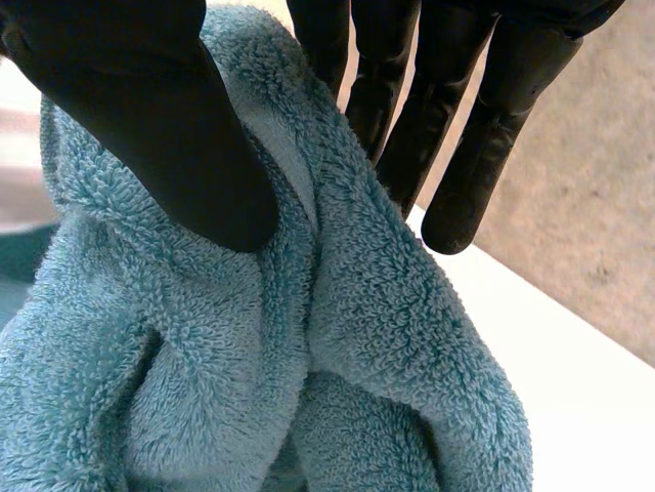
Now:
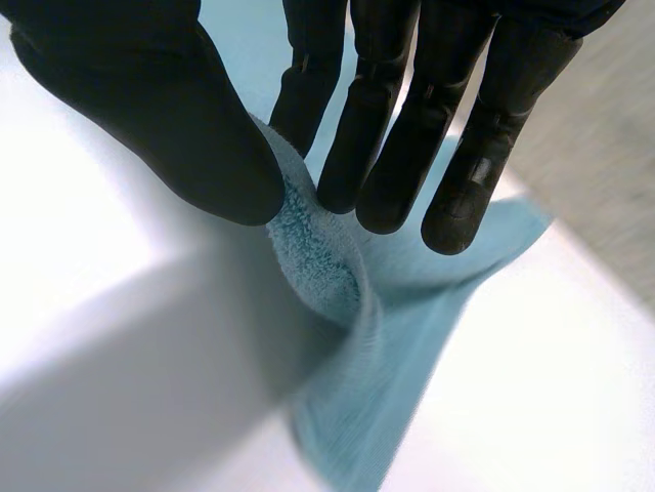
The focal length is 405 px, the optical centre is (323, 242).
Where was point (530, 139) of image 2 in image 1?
[626, 293]
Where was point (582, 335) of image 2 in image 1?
out of view
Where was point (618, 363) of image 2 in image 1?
out of view
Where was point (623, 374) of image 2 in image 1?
out of view
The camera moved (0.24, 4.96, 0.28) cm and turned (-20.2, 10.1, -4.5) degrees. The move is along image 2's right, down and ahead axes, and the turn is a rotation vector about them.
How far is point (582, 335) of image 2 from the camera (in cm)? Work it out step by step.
Match in image 1: out of view, so can't triangulate
Estimated depth ≈ 51.0 cm
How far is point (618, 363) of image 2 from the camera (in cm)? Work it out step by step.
Match in image 1: out of view, so can't triangulate
Estimated depth ≈ 50.3 cm
